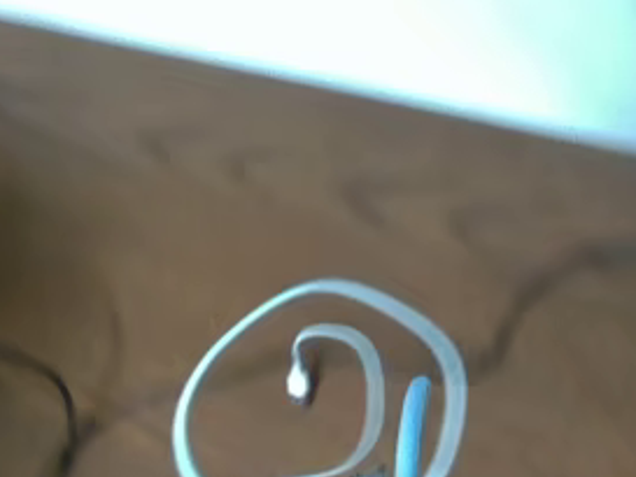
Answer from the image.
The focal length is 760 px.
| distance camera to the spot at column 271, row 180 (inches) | 25.7 |
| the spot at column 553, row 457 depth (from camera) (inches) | 19.3 |
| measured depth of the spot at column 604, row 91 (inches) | 21.9 |
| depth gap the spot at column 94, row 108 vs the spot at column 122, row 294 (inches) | 4.4 |
